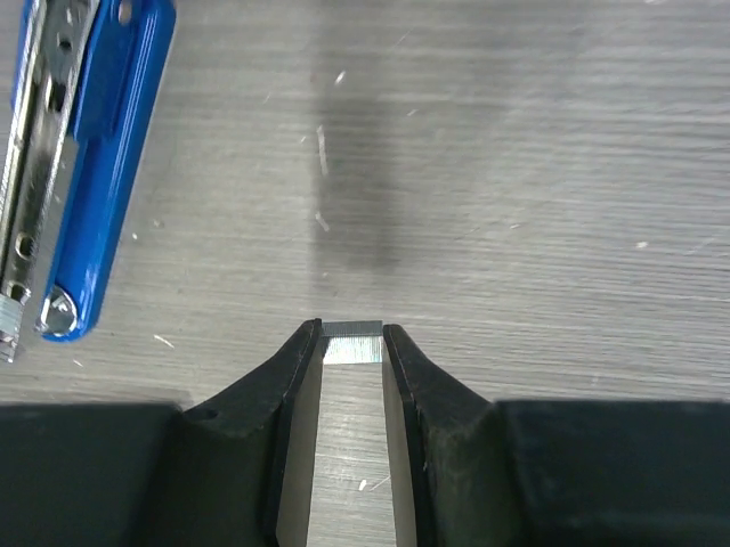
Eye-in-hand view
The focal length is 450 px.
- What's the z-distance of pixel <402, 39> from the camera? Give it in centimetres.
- 14 cm
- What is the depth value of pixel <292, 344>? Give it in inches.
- 5 in
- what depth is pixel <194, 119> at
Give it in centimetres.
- 16 cm
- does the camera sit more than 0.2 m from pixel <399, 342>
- no
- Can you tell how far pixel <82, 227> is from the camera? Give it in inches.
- 7 in
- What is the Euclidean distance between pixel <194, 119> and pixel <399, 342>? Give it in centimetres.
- 11 cm
